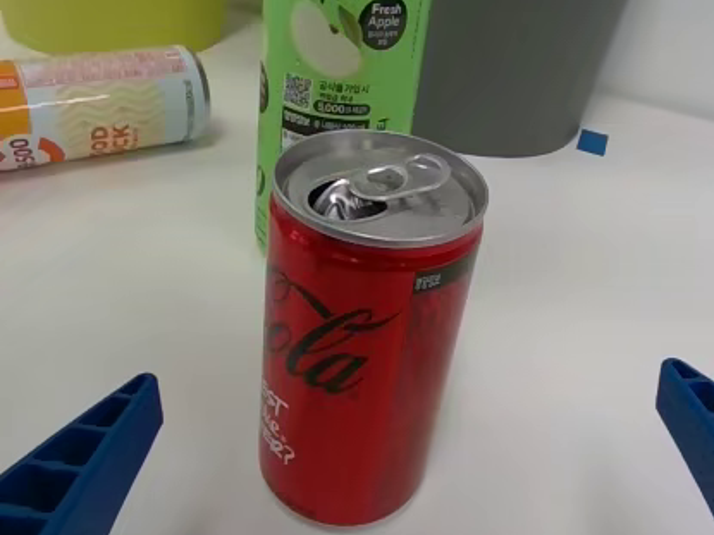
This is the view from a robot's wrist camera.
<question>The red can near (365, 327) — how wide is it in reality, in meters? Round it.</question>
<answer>about 0.05 m</answer>
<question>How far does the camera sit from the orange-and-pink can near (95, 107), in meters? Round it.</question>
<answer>about 0.32 m</answer>
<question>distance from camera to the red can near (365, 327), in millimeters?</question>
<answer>about 152 mm</answer>
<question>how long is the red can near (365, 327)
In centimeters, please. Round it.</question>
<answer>about 11 cm</answer>
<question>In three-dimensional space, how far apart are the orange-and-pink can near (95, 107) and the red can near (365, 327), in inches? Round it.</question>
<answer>about 9 in</answer>
